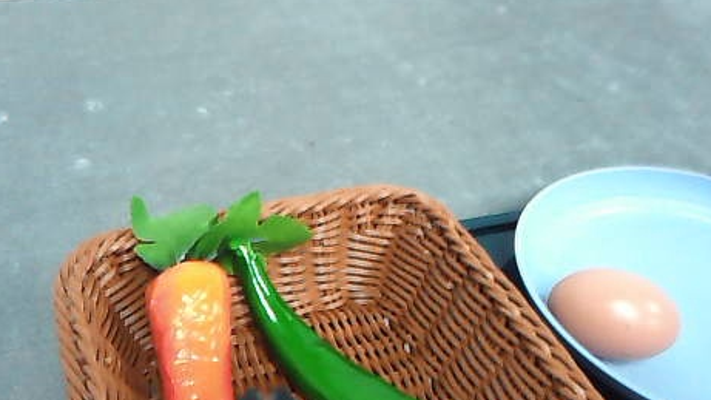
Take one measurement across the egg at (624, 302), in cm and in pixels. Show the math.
True size ≈ 5.0 cm
Opposite edges: (582, 345), (648, 280)
Apparent size = √((648 - 582)² + (345 - 280)²) = 93 px
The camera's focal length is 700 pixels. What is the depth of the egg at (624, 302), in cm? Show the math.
Distance from the camera = focal length · true size / apparent size = 700 · 5.0 / 93 = 37.6 cm
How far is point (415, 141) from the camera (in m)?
0.514
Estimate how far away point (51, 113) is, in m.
0.524
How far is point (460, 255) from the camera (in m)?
0.335
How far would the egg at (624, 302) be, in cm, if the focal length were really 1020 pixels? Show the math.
Distance from the camera = focal length · true size / apparent size = 1020 · 5.0 / 93 = 54.8 cm
